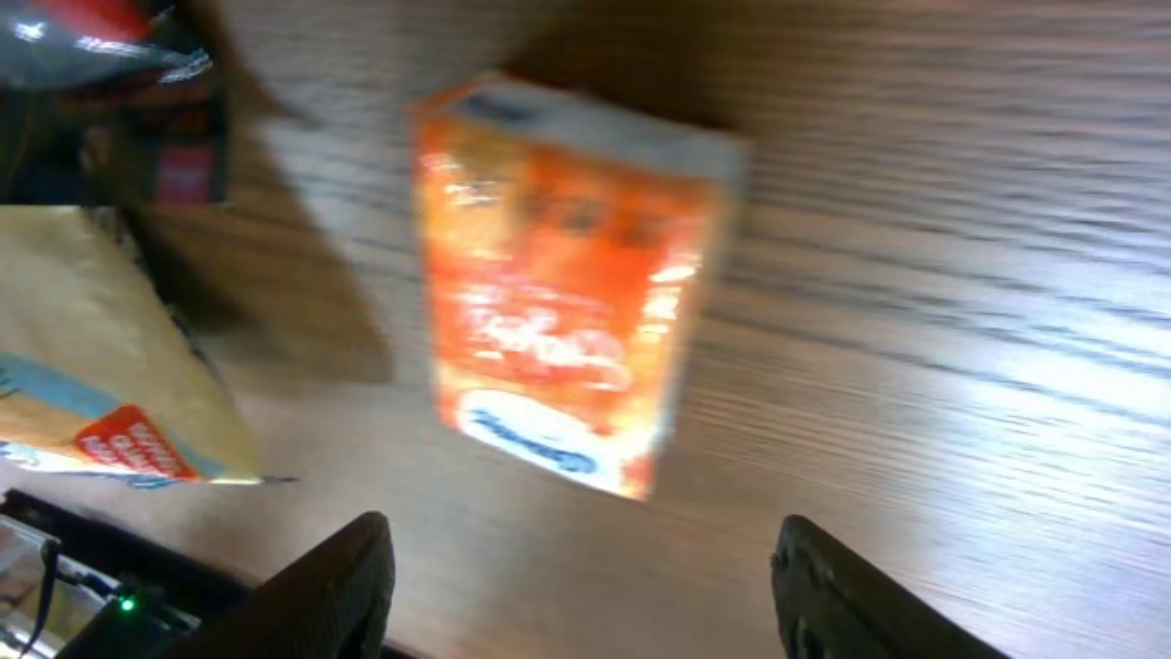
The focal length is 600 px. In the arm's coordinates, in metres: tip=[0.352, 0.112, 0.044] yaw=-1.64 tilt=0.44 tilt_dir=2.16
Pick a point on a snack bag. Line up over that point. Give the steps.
Snack bag: pixel (579, 191)
Where the gripper would land: (622, 443)
Offset right in the image ≈ -0.009 m
Offset up in the image ≈ 0.049 m
Image right, in the arm's axes = (cos(yaw), sin(yaw)) = (cos(-1.64), sin(-1.64)) = (-0.069, -0.998)
Image up, in the arm's axes = (-sin(yaw), cos(yaw)) = (0.998, -0.069)
Move = offset right · image right + offset up · image up = -0.009 · (-0.069, -0.998) + 0.049 · (0.998, -0.069) = (0.050, 0.006) m
Target = tip + move = (0.352, 0.112) + (0.050, 0.006) = (0.402, 0.118) m
Length of the move = √(0.050² + 0.006²) = 0.050 m
Lined up already (within 0.02 m)? 0.050 ≥ 0.02, so no
